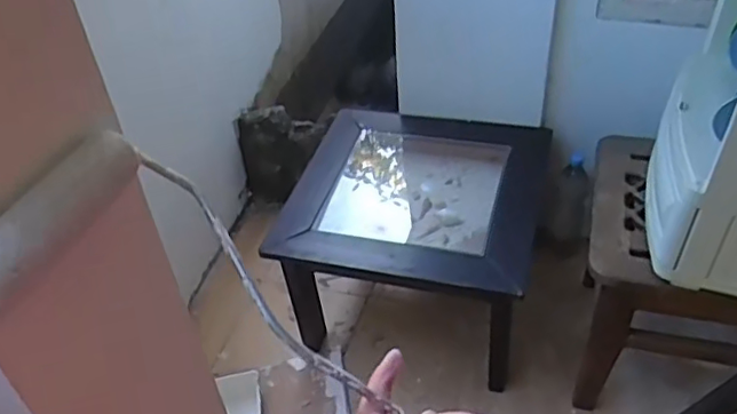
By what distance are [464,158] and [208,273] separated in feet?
2.632

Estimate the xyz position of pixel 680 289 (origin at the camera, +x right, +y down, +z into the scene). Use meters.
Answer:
(0.554, 0.148, 1.188)

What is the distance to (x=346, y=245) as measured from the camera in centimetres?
146.0

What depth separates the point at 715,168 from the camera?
3.374 feet

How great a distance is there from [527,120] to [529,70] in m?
0.143

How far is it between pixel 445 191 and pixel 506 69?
330mm

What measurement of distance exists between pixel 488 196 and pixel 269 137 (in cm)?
74.8

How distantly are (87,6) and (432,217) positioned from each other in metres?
0.894

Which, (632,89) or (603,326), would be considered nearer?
(603,326)

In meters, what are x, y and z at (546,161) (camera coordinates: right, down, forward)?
(0.452, -0.115, 1.697)

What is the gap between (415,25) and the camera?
1.618 m

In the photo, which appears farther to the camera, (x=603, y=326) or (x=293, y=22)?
(x=293, y=22)

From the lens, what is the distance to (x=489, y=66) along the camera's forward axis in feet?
5.347

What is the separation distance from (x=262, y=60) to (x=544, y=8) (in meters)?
0.977

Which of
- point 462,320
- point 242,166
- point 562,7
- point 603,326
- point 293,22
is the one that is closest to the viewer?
point 603,326

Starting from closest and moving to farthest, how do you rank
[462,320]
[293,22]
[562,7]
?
[562,7]
[462,320]
[293,22]

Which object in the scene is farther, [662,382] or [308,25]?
[308,25]

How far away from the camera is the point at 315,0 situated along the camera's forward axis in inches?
97.28

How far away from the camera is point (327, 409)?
1.584m

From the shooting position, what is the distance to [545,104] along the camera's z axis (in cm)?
162.7

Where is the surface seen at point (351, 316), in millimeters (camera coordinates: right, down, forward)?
(-44, 290, 1770)

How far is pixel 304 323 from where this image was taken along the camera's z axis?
1.627 metres

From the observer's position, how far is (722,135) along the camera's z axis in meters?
1.011
